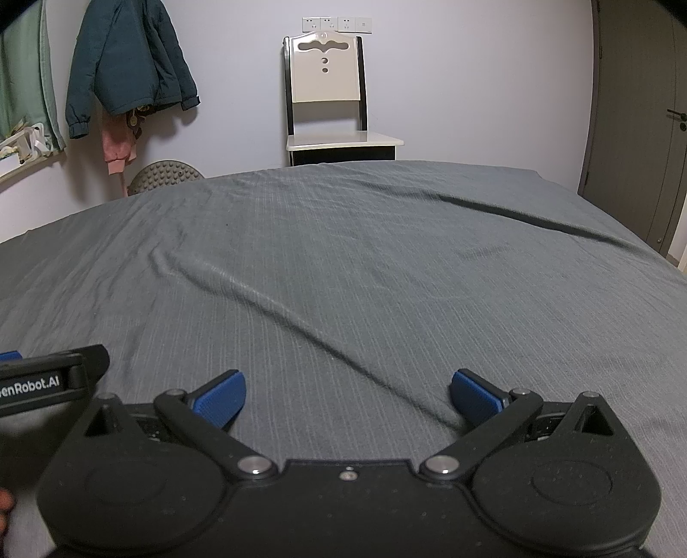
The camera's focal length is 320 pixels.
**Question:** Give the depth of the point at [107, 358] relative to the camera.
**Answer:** 5.4 inches

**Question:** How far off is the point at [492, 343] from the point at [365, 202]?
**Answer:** 8.2 inches

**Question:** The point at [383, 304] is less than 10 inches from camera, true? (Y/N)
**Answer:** Y

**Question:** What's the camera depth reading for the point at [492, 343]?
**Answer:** 6.0 inches

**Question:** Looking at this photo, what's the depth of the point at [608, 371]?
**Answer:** 5.1 inches

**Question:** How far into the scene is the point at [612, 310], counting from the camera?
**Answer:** 6.7 inches

